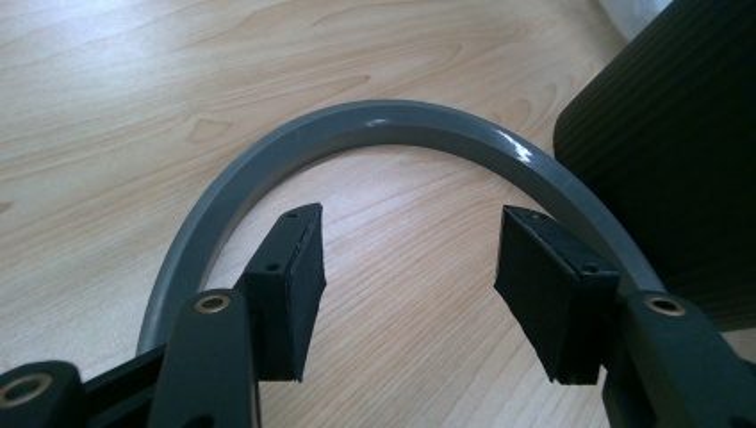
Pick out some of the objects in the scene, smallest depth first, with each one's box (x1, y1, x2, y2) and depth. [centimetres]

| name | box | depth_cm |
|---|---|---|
| gray plastic ring | [137, 100, 665, 353] | 17.4 |
| black ribbed cylinder | [555, 0, 756, 330] | 20.1 |

